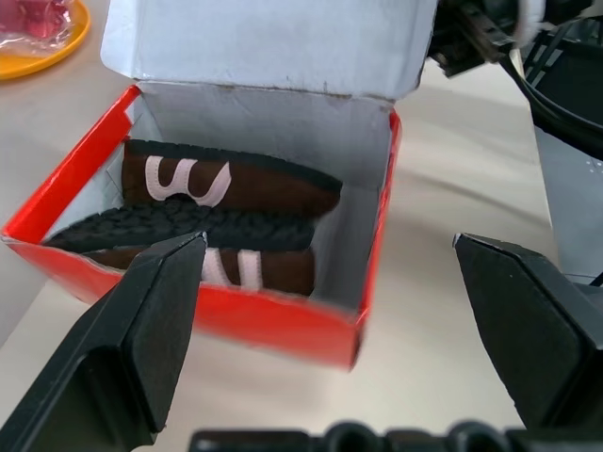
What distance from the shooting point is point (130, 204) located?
25.4cm

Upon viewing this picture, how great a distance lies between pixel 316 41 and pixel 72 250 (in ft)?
0.621

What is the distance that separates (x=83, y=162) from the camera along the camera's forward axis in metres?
0.227

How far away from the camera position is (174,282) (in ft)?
0.258

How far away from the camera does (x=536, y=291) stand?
0.069m

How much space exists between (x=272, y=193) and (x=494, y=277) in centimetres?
16.7

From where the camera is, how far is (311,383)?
22.7cm

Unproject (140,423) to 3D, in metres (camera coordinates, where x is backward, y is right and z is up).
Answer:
(-0.067, -0.029, -0.036)

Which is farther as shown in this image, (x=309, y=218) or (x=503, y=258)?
(x=309, y=218)

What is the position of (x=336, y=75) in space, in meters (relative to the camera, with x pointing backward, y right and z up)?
(-0.233, 0.022, 0.095)

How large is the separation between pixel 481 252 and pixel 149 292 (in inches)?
2.94

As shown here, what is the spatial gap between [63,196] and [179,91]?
10.3 cm

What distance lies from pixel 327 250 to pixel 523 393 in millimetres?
199

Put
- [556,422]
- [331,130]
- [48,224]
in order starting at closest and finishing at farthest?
[556,422] < [48,224] < [331,130]

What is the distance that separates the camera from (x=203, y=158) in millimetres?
239

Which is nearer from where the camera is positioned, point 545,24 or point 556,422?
point 556,422

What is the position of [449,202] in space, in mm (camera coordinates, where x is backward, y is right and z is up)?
(-310, 123, 19)

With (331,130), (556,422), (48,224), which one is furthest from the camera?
(331,130)

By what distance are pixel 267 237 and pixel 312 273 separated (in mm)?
33

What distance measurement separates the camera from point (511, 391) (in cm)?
7.6

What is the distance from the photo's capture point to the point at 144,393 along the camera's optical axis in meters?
0.063

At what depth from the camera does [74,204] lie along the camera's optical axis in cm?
22.4

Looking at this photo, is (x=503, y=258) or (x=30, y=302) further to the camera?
(x=30, y=302)
